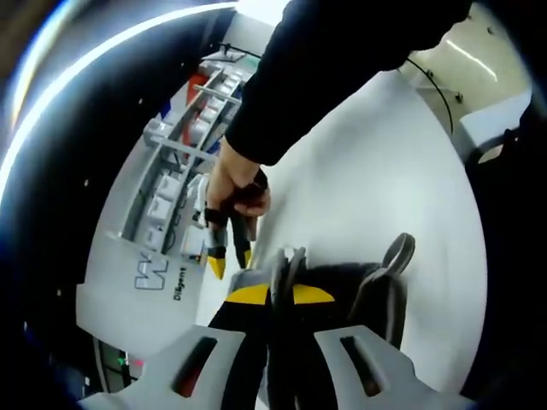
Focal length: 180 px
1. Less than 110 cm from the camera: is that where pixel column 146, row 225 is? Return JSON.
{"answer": false}
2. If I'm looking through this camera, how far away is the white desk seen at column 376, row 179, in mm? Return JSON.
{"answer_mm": 141}
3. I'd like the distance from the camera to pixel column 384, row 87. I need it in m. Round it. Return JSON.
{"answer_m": 0.15}
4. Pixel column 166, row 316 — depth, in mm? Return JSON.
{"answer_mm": 1867}
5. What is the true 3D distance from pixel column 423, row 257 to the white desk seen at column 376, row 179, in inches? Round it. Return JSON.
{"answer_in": 3}
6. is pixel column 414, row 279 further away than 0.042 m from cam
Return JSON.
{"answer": true}
